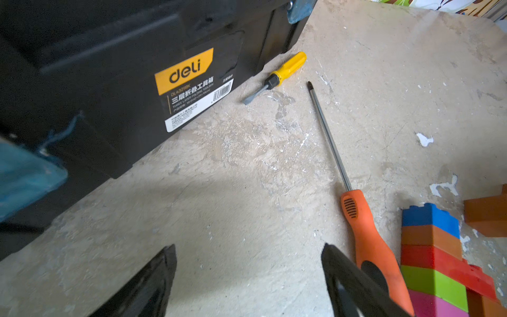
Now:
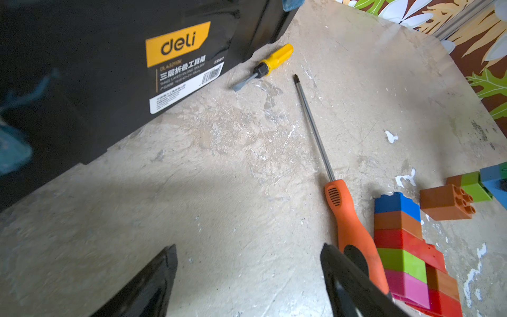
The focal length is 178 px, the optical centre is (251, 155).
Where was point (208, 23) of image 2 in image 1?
[211, 49]
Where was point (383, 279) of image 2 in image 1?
[406, 302]
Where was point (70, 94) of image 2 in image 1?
[96, 125]
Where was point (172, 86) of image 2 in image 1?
[184, 107]
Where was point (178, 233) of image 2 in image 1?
[191, 240]
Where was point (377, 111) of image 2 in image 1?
[406, 111]
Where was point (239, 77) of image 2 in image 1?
[251, 90]
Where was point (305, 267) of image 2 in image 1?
[317, 281]
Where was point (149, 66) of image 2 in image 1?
[160, 94]
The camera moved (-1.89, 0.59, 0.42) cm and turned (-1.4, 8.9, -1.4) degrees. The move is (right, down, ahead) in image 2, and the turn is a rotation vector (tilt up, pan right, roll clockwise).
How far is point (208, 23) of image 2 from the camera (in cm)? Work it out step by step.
In image 1: (211, 49)
Lens distortion: small, but non-square pixels can throw off triangulation
Depth by eye: about 12.1 cm
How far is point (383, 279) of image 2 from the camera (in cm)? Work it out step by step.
In image 1: (406, 302)
Lens distortion: small, but non-square pixels can throw off triangulation
Depth by eye: about 15.4 cm
